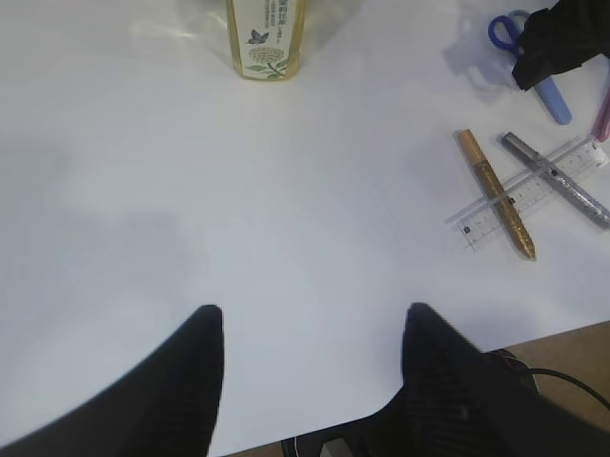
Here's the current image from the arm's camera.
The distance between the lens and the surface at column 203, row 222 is 0.40 m.
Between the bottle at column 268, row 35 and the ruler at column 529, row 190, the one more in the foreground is the bottle.
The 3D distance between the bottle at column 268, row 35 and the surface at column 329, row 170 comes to 0.12 m.
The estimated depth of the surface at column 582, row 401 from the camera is 1.17 m.
